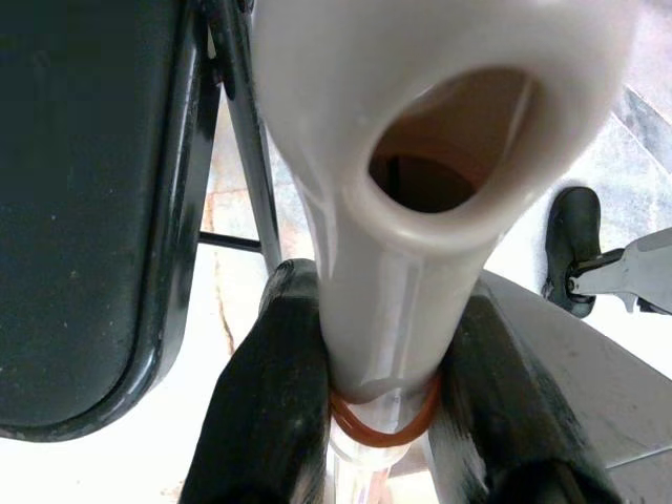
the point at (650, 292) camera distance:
50.0 cm
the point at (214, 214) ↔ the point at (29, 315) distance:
40.0 cm
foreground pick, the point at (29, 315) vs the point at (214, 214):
the point at (29, 315)
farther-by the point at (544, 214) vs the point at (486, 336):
57.0 cm
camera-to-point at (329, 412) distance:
6.4 cm
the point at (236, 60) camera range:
19.1 cm
